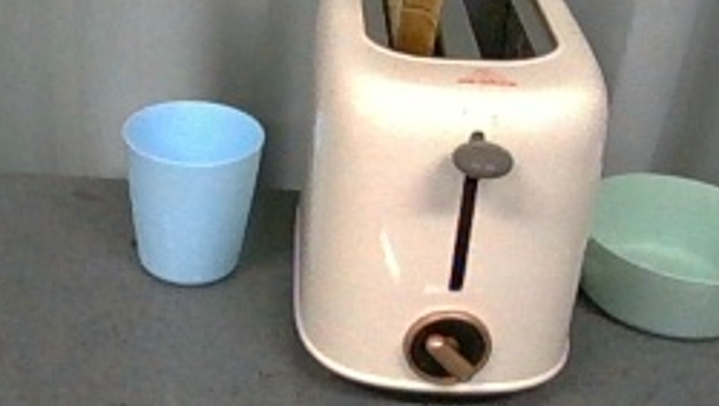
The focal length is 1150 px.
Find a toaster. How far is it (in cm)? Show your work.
Pixel: (447, 208)
Endpoints: (308, 159), (597, 188)
Size in the image = √((597 − 308)² + (188 − 159)²) = 290 px
Actual size ≈ 12.8 cm
Depth = focal length × actual size ÷ size in the image = 1150 × 12.8 ÷ 290 = 50.8 cm
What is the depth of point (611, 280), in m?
0.617
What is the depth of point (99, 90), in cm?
72.6
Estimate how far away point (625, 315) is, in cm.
62.0
